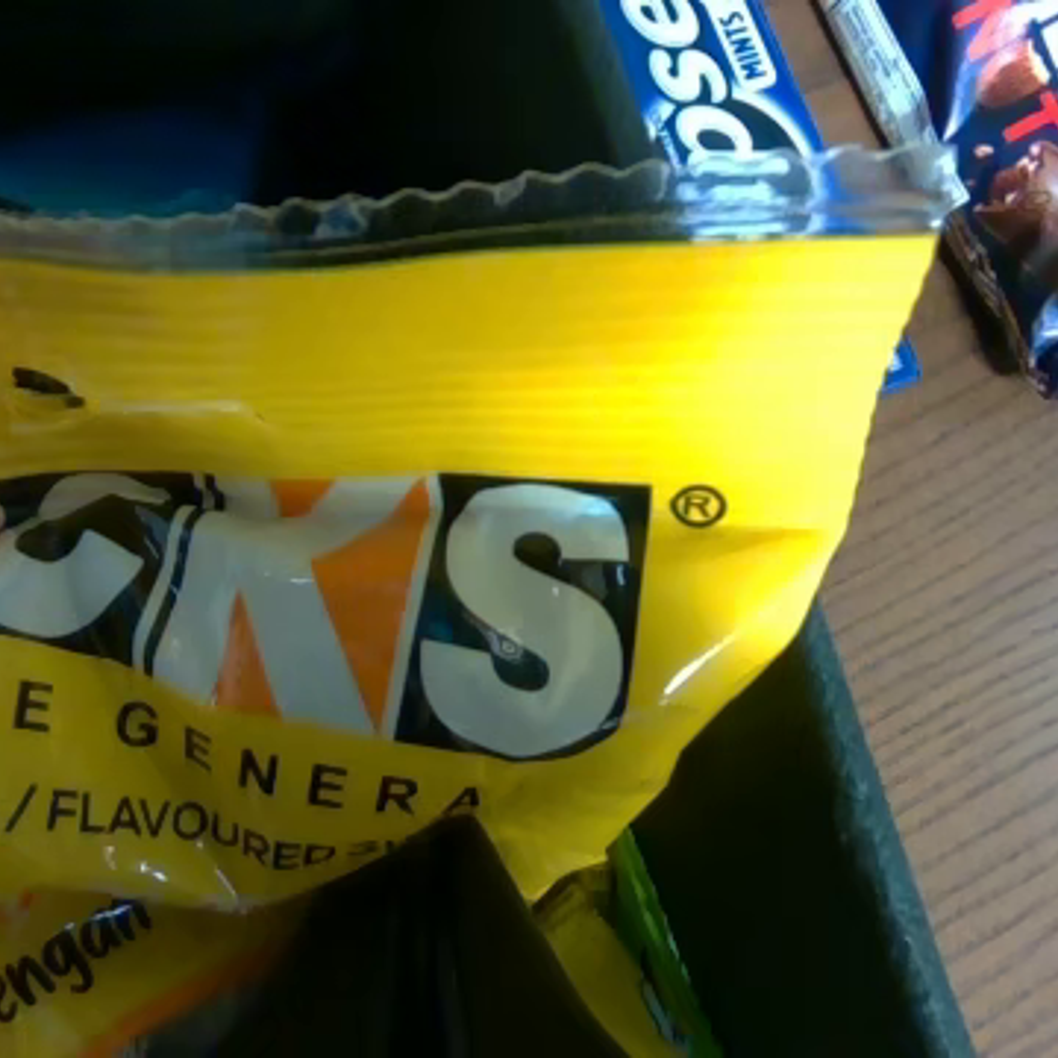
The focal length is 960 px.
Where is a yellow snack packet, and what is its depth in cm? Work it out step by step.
Position in the image: (74, 562)
Edges: (186, 222), (232, 982)
Span in pixels = √((232 - 186)² + (982 - 222)²) = 761 px
True span ≈ 5.4 cm
Depth = focal length · true span / span in pixels = 960 · 5.4 / 761 = 6.8 cm
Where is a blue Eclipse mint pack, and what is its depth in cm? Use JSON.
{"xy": [703, 57], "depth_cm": 13.6}
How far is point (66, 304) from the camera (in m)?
0.06
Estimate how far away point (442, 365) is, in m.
0.06
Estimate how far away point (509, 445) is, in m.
0.07
